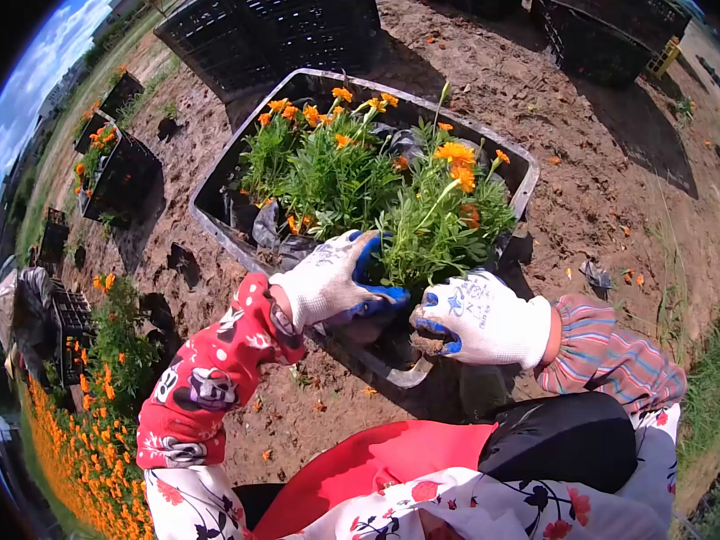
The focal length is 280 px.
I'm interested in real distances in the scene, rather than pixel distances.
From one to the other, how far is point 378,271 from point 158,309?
784mm

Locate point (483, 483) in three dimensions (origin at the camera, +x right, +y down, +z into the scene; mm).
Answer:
(103, 183, 166)

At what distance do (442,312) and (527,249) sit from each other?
42.4 centimetres

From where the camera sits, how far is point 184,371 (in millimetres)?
193

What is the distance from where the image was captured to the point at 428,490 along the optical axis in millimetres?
201

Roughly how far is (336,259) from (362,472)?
0.323 metres

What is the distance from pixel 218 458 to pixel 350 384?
15.32 inches

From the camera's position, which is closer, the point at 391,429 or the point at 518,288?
the point at 391,429

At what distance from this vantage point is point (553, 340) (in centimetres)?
19.0

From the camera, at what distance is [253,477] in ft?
1.893

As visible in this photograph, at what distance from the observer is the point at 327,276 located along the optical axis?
236mm

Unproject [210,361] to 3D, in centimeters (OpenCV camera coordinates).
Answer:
(-13.1, 7.7, 20.5)

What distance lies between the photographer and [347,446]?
1.074 ft

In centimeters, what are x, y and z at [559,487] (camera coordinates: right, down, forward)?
(13.2, 14.5, 10.4)

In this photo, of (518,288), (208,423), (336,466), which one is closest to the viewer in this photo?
(208,423)

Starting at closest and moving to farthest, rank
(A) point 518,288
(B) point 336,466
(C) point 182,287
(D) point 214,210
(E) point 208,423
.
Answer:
(E) point 208,423 → (B) point 336,466 → (D) point 214,210 → (A) point 518,288 → (C) point 182,287

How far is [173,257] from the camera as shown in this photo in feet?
2.215

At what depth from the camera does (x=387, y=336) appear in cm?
32.2

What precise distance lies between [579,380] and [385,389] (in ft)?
1.431

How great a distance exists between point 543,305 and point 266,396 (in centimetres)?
63.5

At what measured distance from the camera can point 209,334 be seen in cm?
21.8

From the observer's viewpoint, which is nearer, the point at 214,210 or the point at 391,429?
the point at 391,429
